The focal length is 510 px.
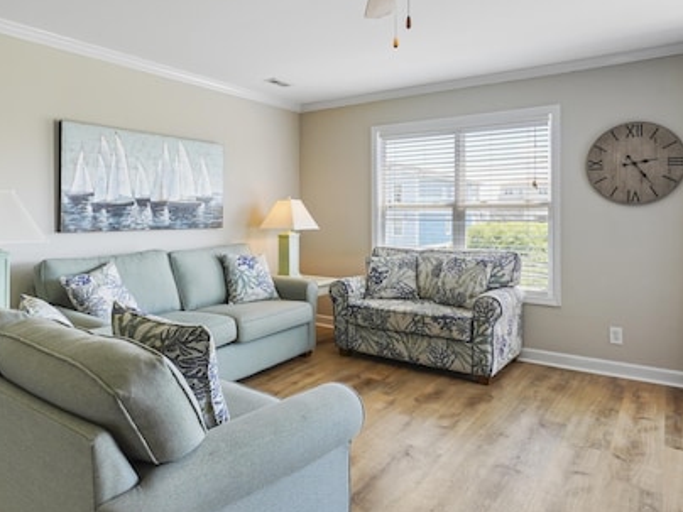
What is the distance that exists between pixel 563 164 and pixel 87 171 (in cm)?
369

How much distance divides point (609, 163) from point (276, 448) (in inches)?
145

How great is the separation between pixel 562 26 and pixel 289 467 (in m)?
3.20

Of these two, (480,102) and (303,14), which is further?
(480,102)

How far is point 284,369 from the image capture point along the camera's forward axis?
161 inches

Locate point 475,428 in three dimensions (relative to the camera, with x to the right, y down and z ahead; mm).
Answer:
(757, 983, 3128)

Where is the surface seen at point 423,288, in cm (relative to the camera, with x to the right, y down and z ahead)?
(67, 26, 444)

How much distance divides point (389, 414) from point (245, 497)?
78.1 inches

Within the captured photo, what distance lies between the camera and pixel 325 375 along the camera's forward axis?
395 cm

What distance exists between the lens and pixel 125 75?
12.2 feet

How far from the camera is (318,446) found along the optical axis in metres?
1.58

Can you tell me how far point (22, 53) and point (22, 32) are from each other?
0.13 meters

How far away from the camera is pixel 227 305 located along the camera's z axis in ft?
13.3

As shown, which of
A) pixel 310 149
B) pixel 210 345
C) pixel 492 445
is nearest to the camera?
pixel 210 345

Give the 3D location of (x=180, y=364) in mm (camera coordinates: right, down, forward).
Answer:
(-463, 306, 1444)

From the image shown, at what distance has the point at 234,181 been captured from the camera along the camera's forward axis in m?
4.77

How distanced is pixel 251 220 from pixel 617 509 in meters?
3.63

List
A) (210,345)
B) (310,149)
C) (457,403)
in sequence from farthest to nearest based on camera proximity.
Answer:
(310,149)
(457,403)
(210,345)

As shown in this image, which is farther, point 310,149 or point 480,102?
point 310,149

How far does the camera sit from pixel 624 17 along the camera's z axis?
3227mm

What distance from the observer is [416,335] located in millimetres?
4058

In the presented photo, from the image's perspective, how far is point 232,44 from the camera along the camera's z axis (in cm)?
346

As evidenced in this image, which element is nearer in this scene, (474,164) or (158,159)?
(158,159)
